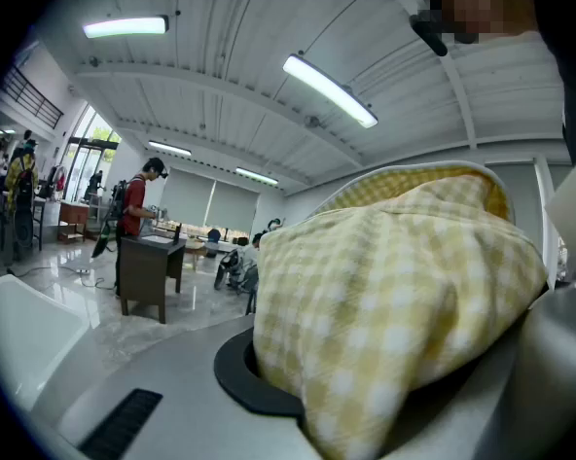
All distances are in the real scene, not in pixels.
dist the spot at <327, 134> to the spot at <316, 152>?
0.74 metres or so.
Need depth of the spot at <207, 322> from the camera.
Its depth is about 1.37 metres.
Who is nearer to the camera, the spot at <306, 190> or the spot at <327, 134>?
The closer one is the spot at <327, 134>.
